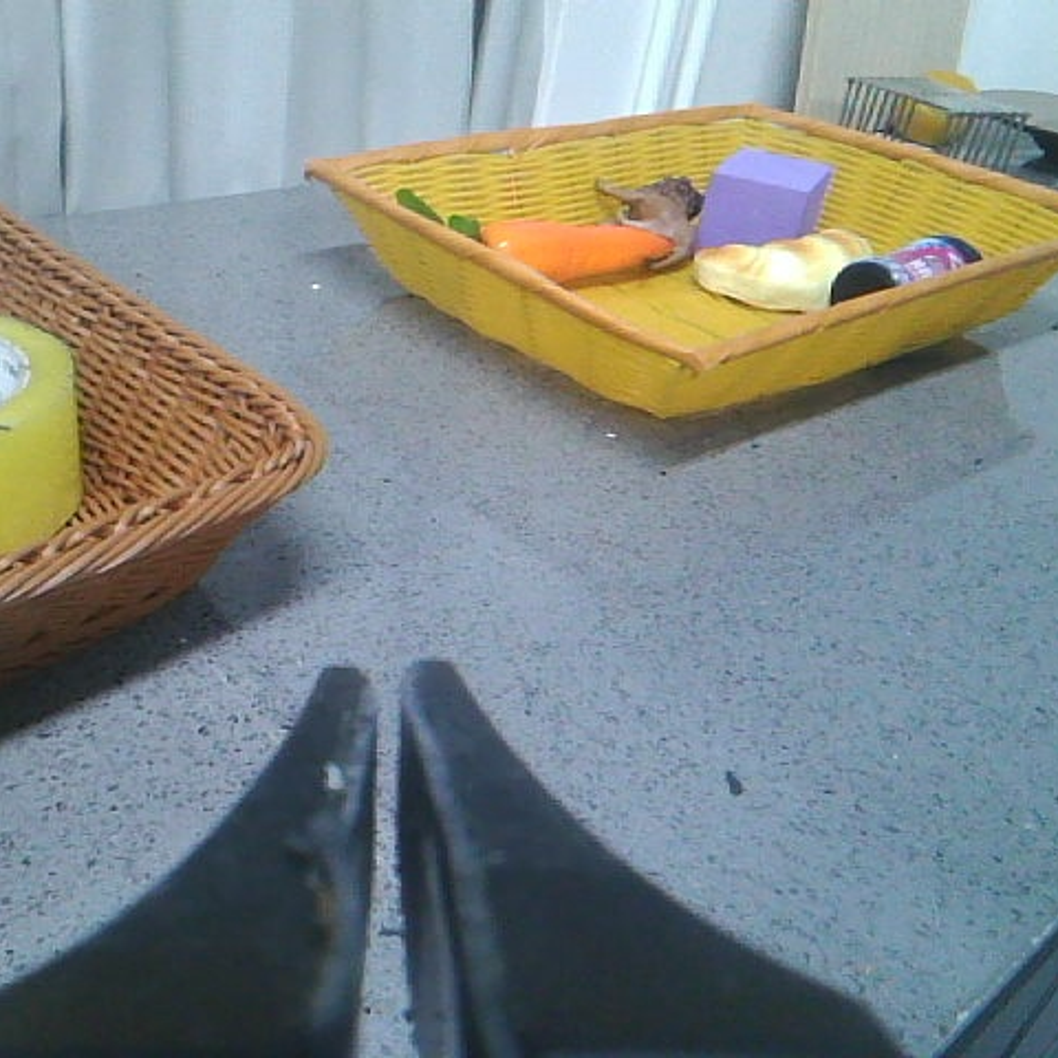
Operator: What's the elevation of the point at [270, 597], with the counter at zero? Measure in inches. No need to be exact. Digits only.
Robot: 0
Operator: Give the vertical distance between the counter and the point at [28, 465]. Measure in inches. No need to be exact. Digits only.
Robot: 2
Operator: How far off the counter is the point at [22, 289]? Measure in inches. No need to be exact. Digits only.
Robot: 2
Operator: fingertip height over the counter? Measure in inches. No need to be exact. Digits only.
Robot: 6
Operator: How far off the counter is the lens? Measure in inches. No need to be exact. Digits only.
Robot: 10
